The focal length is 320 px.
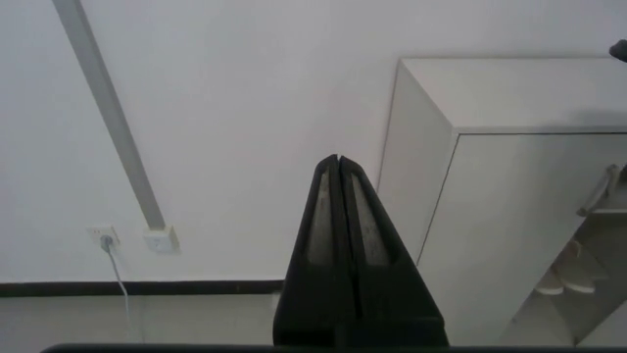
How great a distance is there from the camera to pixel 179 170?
689mm

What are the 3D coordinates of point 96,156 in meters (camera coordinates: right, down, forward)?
(-0.445, -0.050, 0.660)

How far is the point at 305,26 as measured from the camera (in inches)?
20.84

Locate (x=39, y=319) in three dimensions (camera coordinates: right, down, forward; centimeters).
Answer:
(-76.9, 39.1, 90.5)

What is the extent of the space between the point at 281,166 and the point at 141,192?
31.6cm

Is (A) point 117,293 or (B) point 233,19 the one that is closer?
(B) point 233,19

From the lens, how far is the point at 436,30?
54.2cm

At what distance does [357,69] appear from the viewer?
1.883ft

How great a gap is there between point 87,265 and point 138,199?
0.334m

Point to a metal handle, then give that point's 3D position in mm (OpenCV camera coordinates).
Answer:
[598,191], at (378, 15, 423)

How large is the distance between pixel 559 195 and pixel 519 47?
293 millimetres

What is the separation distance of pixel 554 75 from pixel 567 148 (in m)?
0.171

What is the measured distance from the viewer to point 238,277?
92.3 centimetres

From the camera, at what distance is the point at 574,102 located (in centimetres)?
40.3

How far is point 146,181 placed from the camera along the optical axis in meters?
0.700

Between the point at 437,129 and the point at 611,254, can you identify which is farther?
the point at 611,254

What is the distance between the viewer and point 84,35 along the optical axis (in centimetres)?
51.6

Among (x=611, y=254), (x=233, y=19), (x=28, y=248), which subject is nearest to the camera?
(x=233, y=19)

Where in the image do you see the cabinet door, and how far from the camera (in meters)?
(509,226), 0.455 meters
